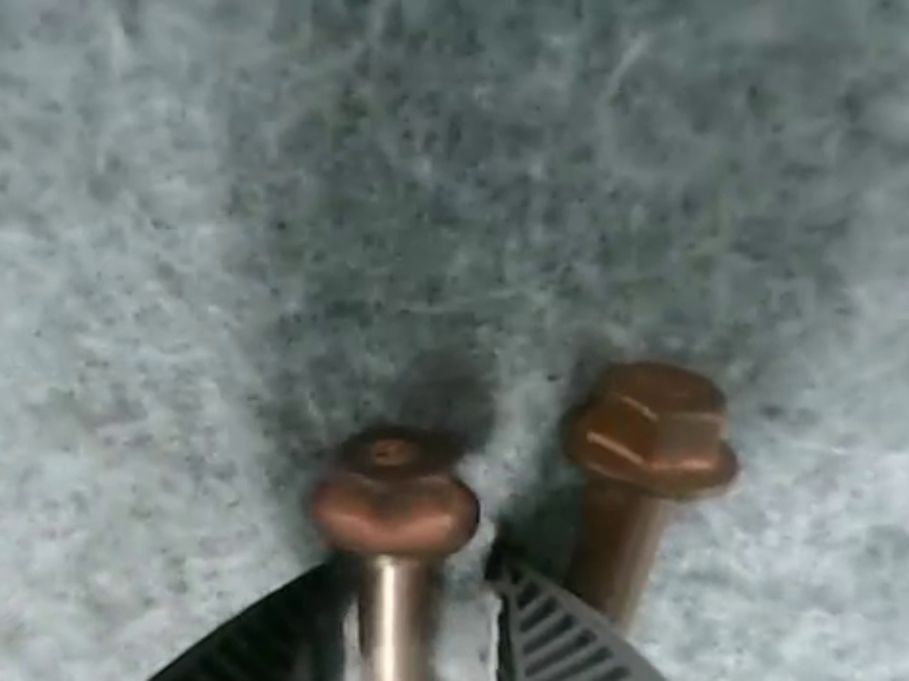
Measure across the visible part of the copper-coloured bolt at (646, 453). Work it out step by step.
Actual span ≈ 2.9 cm
Edge pixels: (571, 559), (701, 377)
Apparent span = sqrt((701 - 571)^2 + (559 - 377)^2) = 224 px
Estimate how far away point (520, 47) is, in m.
0.091
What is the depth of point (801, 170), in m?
0.097
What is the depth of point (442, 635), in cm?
12.2
